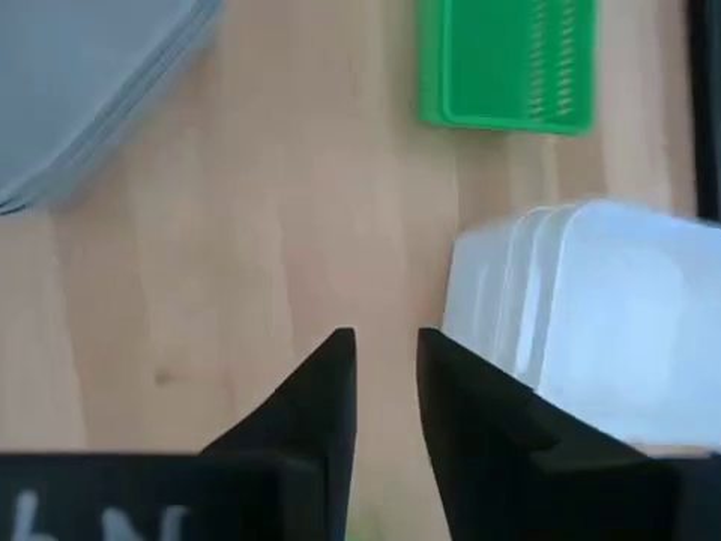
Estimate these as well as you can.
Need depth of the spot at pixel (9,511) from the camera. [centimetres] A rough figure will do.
The camera is 3 centimetres from the spot at pixel (9,511).
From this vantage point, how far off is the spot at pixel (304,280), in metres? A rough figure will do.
Roughly 0.33 metres from the viewpoint.
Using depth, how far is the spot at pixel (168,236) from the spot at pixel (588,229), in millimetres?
Approximately 250 millimetres.
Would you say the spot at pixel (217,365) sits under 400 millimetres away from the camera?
yes
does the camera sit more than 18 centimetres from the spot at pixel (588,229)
yes
